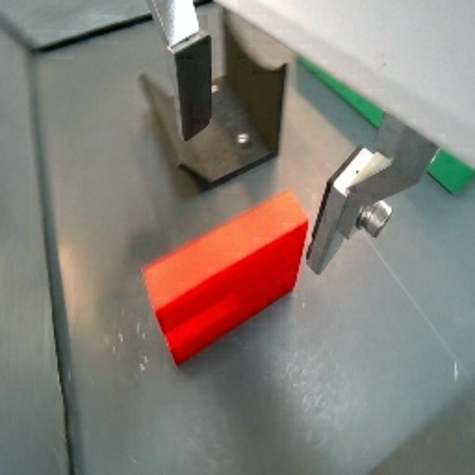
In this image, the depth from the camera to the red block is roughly 16.5 cm.
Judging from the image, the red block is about 9.8 cm long.
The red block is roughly 6.5 cm across.
